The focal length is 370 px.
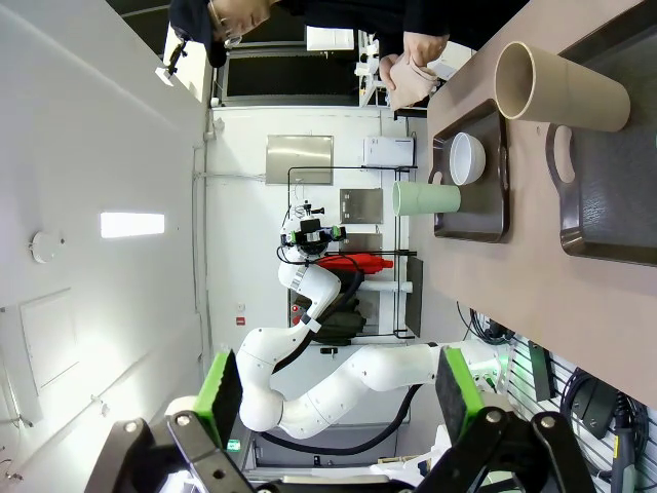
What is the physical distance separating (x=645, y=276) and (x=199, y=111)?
13.619ft

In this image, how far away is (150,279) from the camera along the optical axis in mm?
2718

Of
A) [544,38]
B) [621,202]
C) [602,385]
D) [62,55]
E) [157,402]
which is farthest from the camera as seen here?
[157,402]

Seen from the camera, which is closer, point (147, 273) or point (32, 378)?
point (32, 378)

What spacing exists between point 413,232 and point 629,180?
3986 millimetres

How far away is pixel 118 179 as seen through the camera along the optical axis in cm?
219.6

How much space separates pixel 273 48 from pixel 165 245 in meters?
2.673

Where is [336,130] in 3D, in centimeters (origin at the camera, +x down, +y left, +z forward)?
(-141.4, -2.9, 411.2)

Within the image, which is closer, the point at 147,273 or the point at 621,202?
the point at 621,202

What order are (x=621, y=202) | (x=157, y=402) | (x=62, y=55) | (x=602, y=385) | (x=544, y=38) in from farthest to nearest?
(x=157, y=402) > (x=62, y=55) > (x=602, y=385) > (x=544, y=38) > (x=621, y=202)

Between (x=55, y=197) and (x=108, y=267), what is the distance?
668 mm

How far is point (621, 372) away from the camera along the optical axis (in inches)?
13.60

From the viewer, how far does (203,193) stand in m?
3.980

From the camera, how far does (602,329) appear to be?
0.393m

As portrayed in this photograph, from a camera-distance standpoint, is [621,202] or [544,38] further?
[544,38]

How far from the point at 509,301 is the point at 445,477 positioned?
0.661m

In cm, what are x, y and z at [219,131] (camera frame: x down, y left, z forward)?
(-142.5, 133.2, 404.4)

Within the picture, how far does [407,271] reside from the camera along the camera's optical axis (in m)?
4.351

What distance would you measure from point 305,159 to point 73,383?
328.0 centimetres

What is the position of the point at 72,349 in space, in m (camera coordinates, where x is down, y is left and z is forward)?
(0.518, 1.421, 1.633)

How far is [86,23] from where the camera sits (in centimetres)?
151.3

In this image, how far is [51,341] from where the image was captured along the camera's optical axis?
4.783 feet

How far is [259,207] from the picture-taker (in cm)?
414.1
